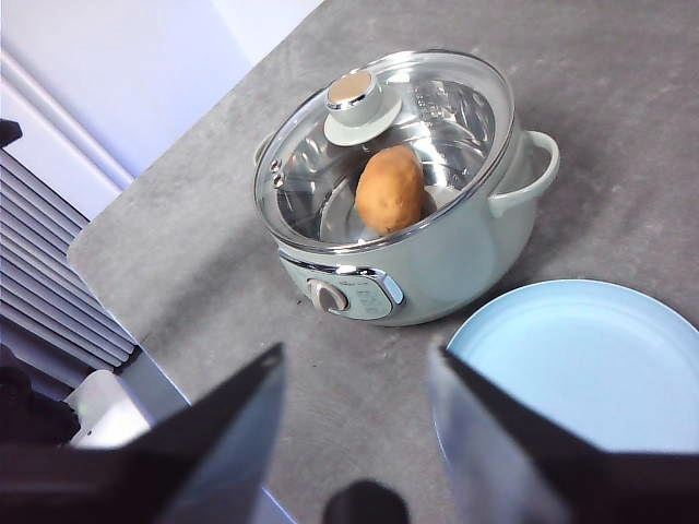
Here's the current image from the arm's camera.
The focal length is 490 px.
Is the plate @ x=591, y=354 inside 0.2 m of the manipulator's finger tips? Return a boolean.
False

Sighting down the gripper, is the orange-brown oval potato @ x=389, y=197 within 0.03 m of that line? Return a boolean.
False

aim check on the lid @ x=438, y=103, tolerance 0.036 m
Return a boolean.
False

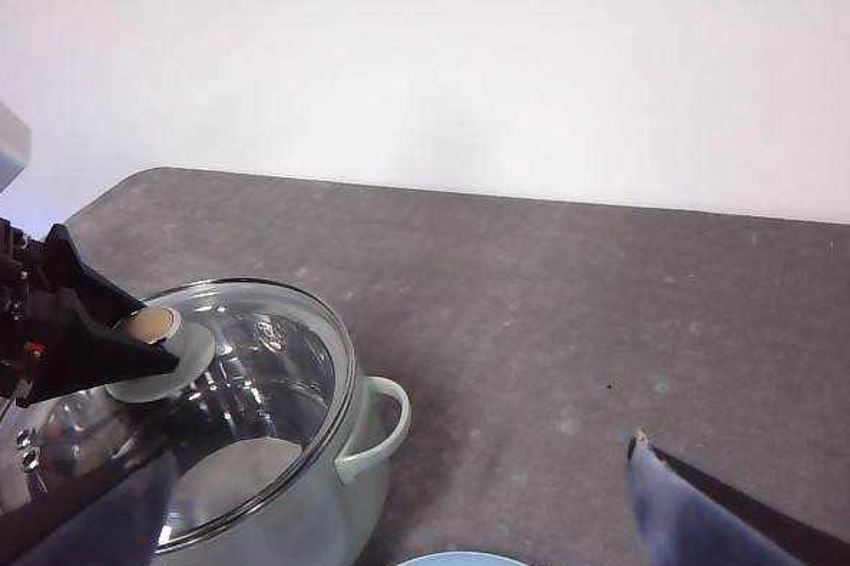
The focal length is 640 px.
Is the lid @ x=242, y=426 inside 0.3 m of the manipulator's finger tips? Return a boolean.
False

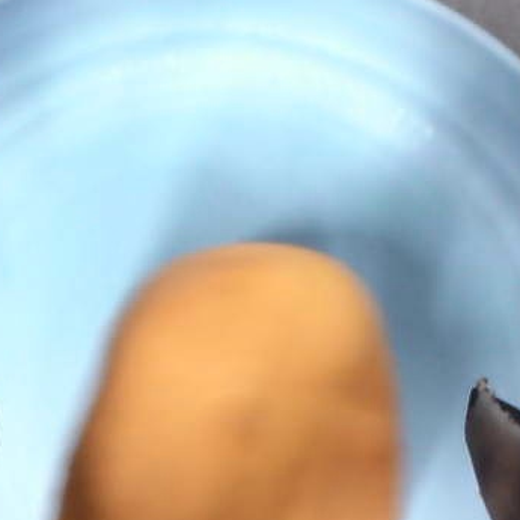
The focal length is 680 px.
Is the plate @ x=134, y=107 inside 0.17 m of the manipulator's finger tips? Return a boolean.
True

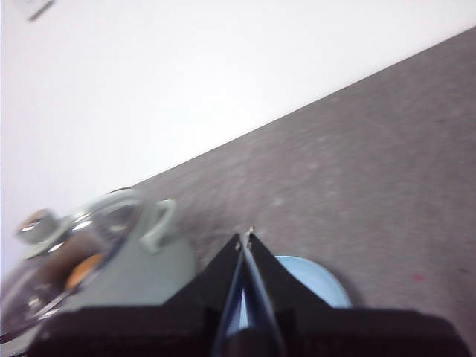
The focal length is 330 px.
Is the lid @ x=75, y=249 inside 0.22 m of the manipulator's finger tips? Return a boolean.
False

